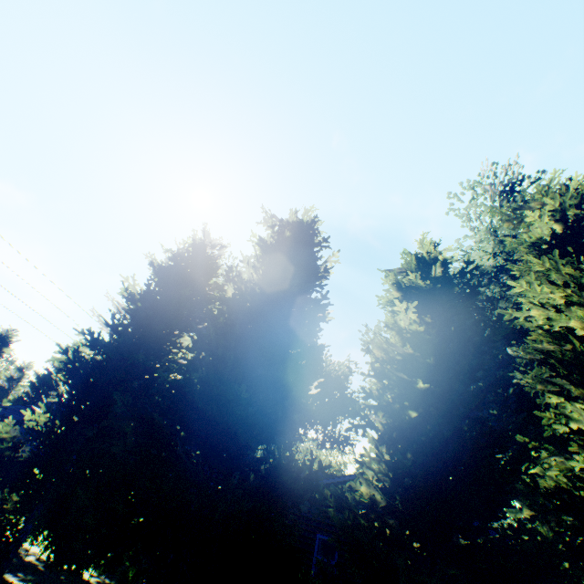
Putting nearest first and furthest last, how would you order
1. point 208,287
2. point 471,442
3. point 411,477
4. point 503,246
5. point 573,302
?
1. point 471,442
2. point 411,477
3. point 573,302
4. point 208,287
5. point 503,246

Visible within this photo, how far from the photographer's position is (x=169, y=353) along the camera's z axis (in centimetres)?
1037

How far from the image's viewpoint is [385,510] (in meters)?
6.61

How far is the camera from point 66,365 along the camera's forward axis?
27.5 ft

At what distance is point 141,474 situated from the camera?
703 centimetres

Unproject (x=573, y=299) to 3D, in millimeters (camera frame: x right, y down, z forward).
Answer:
(7453, 205, 7730)

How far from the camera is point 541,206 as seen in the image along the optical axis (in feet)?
36.6

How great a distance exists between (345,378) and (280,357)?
84.9ft

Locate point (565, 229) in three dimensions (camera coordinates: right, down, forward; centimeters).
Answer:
(908, -208, 970)

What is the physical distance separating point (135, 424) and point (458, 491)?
7.70 m

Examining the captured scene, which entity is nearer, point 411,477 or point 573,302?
point 411,477

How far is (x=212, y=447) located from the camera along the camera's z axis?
7637 mm

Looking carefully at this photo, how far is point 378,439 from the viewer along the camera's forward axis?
23.3ft

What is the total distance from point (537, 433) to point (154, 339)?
11183 mm

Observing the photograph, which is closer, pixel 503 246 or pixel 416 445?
pixel 416 445

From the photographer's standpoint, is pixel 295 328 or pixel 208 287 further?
pixel 208 287

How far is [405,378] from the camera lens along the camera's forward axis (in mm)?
7258

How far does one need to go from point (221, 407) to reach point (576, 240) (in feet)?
41.8

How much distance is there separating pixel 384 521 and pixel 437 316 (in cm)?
530

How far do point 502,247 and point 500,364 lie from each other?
659 cm

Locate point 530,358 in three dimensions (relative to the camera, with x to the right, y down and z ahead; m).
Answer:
(7.66, 2.12, 9.38)

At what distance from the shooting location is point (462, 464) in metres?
5.45

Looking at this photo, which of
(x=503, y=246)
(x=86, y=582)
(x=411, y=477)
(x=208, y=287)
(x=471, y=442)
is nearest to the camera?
(x=471, y=442)
